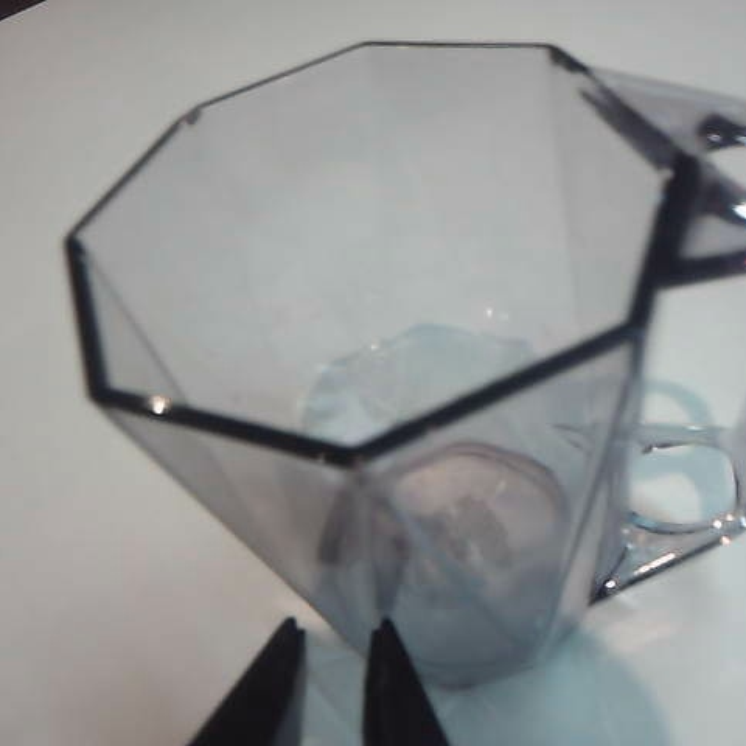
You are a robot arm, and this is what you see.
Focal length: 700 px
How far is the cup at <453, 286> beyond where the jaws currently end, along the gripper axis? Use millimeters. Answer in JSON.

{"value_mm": 149}

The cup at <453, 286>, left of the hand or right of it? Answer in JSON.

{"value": "right"}

